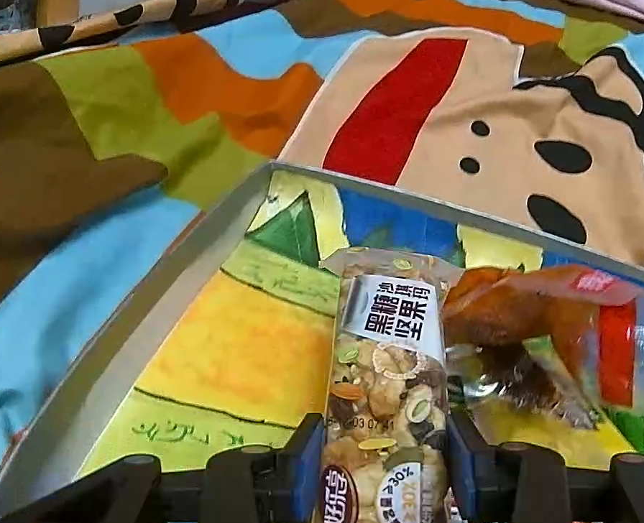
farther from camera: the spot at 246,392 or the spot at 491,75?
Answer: The spot at 491,75, I'd say.
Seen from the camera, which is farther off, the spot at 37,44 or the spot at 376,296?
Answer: The more distant is the spot at 37,44.
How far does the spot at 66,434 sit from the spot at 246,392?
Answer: They're about 3 in apart.
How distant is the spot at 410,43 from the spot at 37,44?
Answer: About 12 in.
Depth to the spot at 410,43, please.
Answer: I'd say 16 in.
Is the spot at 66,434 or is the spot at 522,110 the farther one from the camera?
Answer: I'd go with the spot at 522,110.
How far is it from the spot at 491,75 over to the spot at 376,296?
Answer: It comes to 11 in.
